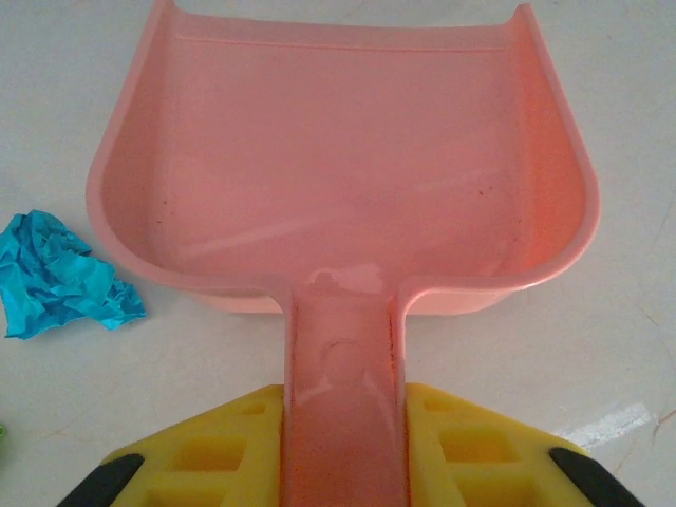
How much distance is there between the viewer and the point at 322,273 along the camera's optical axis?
0.135 metres

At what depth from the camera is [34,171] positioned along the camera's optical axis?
15.3 cm

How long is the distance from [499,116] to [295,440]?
131mm

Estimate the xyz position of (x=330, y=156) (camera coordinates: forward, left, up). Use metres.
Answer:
(0.147, 0.003, 0.034)

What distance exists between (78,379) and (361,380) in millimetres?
107

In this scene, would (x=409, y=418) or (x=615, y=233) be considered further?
(x=615, y=233)

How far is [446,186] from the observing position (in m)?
0.144

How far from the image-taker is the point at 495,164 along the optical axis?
14.6cm

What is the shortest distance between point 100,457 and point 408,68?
174 mm

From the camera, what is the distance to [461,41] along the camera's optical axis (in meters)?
0.162

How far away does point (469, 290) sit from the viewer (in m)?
0.093

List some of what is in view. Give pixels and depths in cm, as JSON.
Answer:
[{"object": "crumpled blue scrap", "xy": [57, 277], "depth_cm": 12.3}]

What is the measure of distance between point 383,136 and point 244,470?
0.119m

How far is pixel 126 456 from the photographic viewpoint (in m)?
0.067

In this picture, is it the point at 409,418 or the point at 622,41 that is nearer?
the point at 409,418

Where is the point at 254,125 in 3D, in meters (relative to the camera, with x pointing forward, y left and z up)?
(0.149, 0.030, 0.046)

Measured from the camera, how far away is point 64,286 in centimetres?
12.8

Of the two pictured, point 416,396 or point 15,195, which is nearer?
point 416,396
